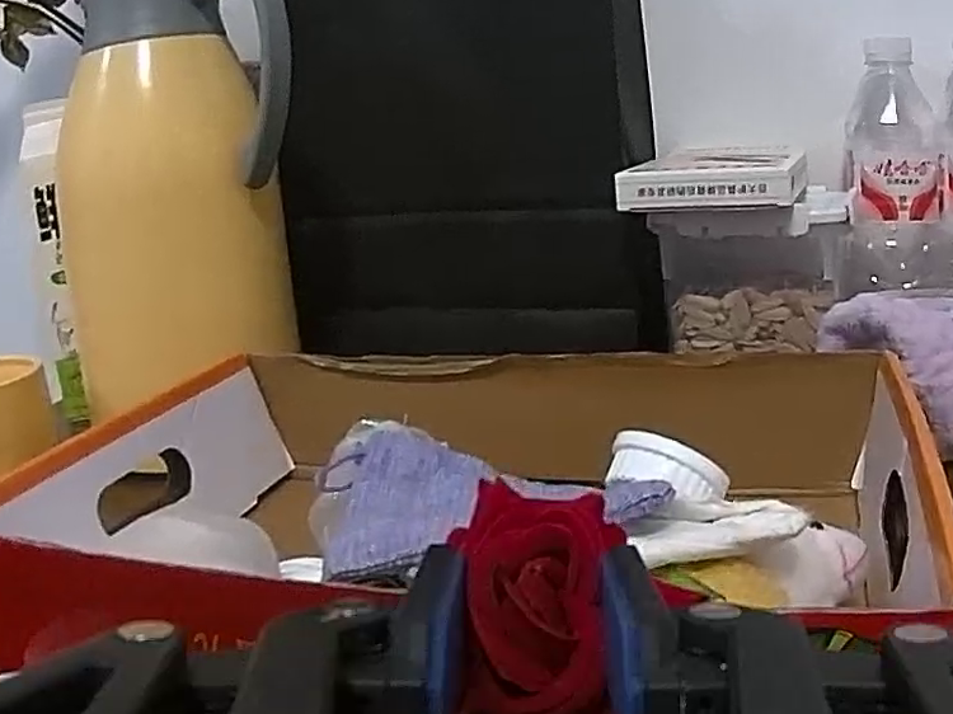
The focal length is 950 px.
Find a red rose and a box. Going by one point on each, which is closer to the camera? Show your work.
Red rose: pixel (533, 698), depth ≈ 11.7 cm
Box: pixel (752, 280), depth ≈ 54.3 cm
Depths: 11.7 < 54.3
Answer: red rose
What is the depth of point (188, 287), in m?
0.505
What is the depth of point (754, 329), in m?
0.544
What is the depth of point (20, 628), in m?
0.282
